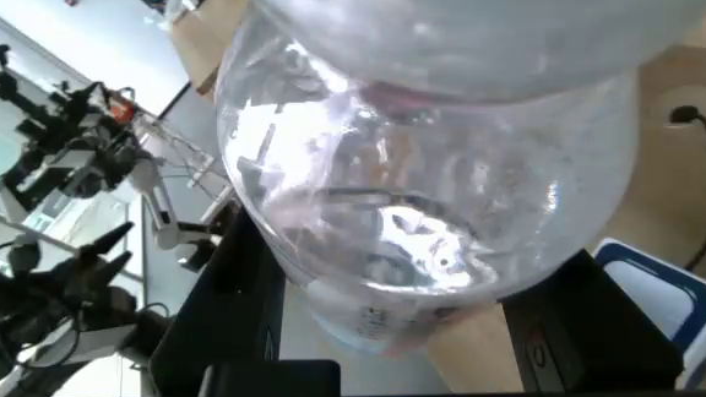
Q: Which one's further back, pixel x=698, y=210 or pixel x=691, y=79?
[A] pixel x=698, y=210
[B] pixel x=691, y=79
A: B
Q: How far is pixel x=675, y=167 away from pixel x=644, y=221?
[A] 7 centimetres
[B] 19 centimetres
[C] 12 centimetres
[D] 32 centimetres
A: A
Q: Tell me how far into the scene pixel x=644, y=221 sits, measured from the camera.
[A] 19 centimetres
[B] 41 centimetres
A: B
